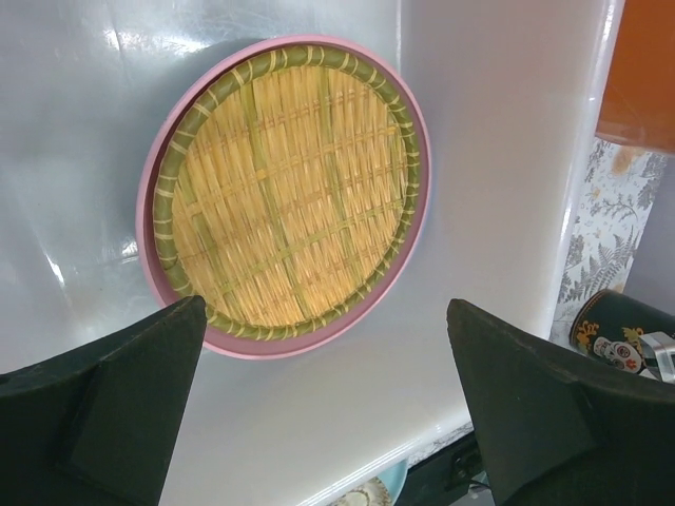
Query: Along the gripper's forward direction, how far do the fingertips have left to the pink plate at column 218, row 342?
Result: ~0.037 metres
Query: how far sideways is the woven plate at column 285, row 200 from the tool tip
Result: 0.026 metres left
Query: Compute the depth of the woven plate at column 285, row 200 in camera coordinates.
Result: ~0.251 metres
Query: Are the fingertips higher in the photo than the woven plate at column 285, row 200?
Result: no
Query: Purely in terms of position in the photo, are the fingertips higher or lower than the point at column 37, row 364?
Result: higher
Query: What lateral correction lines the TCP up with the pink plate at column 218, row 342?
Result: 0.065 metres left
